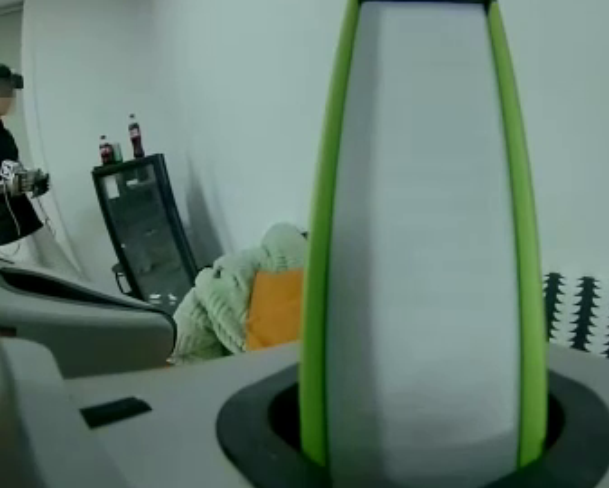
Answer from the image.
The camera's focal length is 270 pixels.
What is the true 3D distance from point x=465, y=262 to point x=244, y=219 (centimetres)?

138.9 cm.

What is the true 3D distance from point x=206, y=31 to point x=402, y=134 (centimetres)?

148.2 cm.

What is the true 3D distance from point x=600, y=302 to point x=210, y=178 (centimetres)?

172.2 cm.

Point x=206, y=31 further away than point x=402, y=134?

Yes.

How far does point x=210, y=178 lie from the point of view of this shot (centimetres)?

158.9 cm.

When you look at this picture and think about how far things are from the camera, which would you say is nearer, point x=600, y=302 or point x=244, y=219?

Point x=600, y=302.

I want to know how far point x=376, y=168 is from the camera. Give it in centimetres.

7.2 cm.

